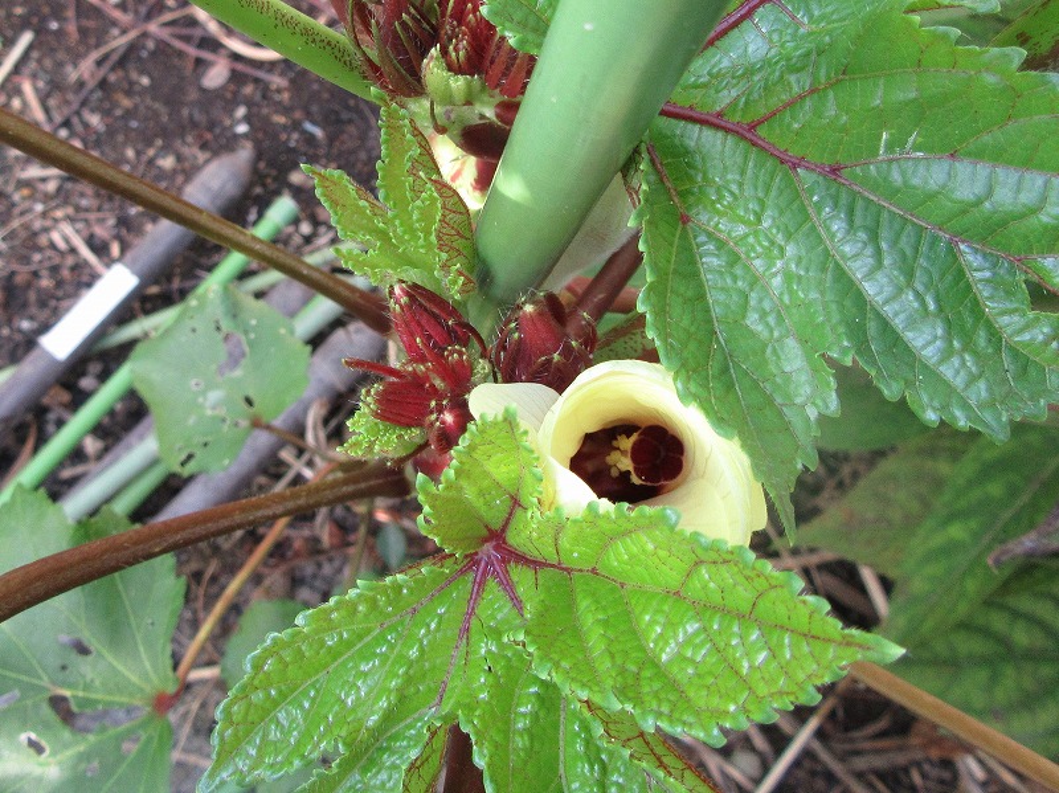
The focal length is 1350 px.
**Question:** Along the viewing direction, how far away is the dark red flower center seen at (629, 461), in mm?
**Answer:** roughly 398 millimeters

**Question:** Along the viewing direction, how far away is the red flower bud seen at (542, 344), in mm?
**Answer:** roughly 387 millimeters

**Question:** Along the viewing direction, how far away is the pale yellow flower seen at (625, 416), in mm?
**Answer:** roughly 399 millimeters

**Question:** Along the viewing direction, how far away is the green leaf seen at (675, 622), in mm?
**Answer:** roughly 326 millimeters

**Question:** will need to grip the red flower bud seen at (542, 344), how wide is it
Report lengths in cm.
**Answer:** roughly 2.9 centimeters

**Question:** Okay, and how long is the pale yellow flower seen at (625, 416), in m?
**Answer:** roughly 0.083 meters

